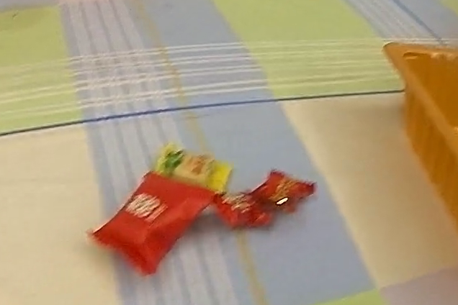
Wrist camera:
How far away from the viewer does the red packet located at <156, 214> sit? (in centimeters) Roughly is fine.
29 centimeters
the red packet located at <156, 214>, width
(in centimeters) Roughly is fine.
4 centimeters
